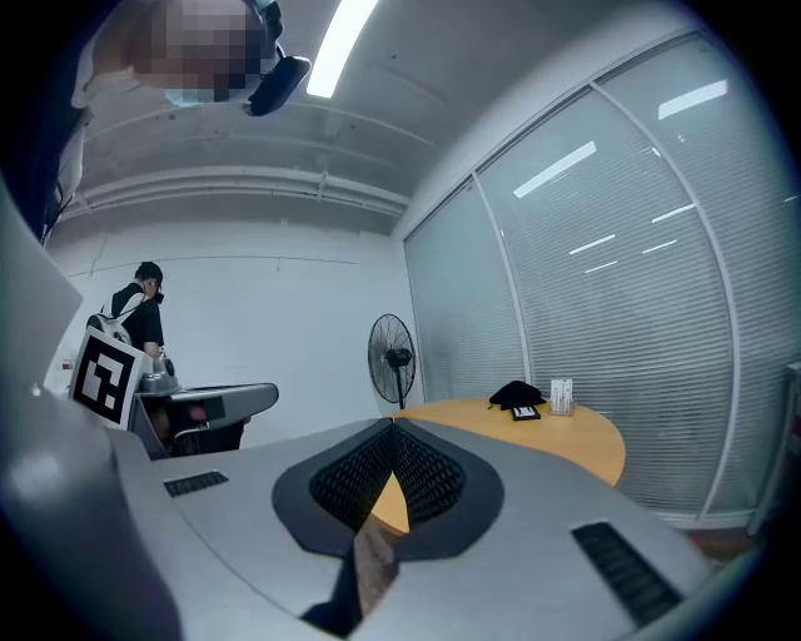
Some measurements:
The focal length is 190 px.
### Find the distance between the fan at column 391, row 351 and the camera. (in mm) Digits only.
1674

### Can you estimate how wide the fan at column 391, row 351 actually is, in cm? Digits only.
43.4

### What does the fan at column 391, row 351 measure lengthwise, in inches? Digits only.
32.3

